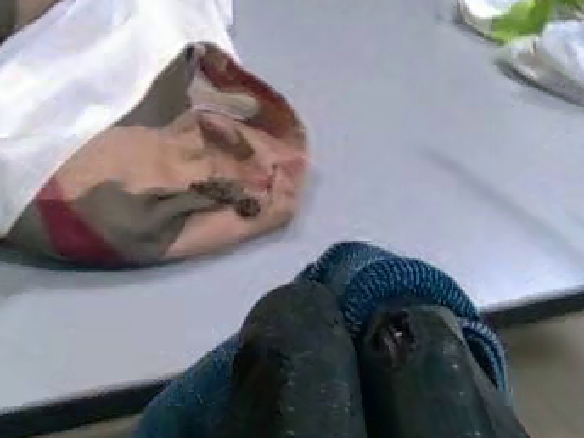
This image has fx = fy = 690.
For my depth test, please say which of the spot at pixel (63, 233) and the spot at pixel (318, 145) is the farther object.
spot at pixel (318, 145)
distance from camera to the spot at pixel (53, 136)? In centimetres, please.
29.3
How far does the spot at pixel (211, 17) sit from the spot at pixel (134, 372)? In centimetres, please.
30.5
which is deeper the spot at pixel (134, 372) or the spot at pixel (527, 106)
spot at pixel (527, 106)
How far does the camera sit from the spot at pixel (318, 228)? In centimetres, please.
32.2
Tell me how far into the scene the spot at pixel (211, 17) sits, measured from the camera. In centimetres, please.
47.4
